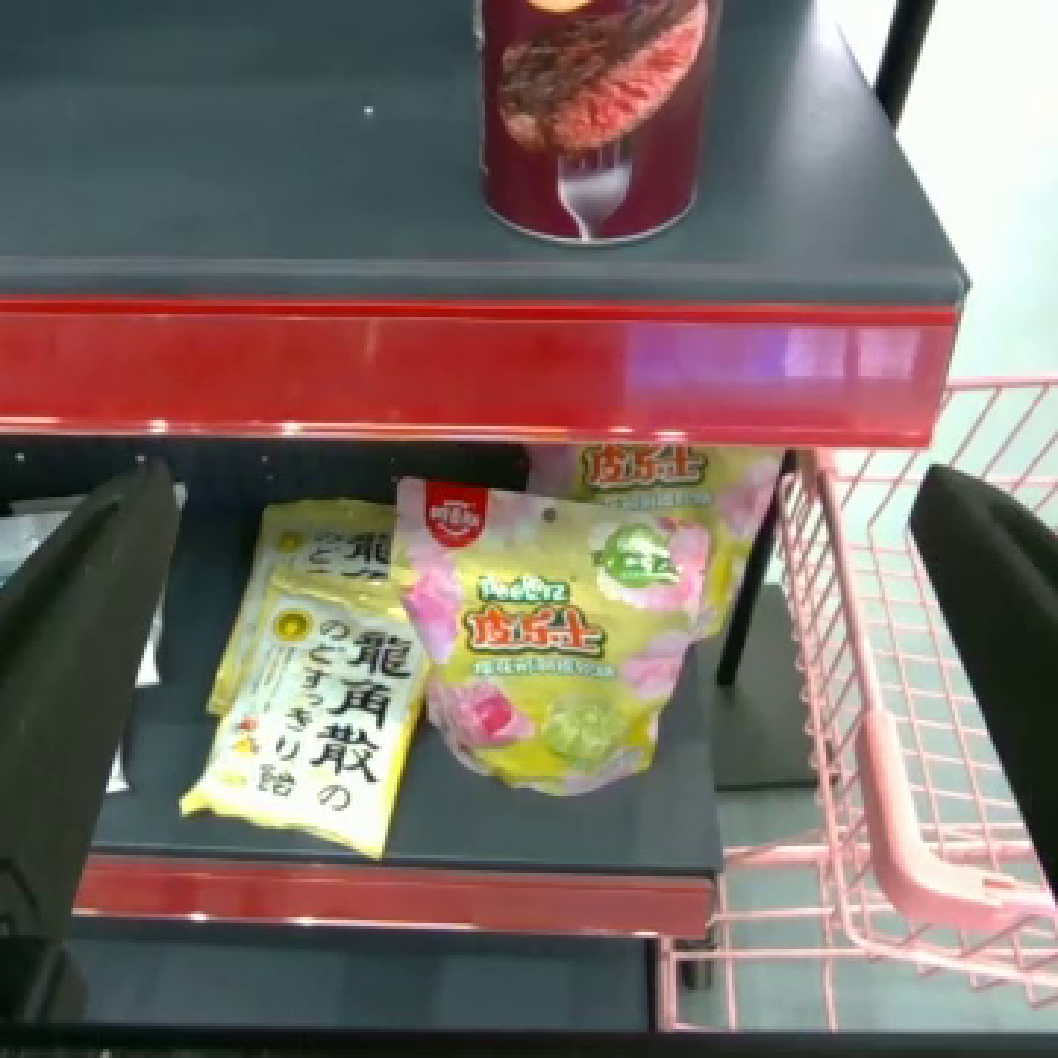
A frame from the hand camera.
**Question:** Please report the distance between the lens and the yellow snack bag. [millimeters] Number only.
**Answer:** 632

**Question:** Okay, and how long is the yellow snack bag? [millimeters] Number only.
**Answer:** 182

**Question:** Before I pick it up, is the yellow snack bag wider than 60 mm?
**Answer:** yes

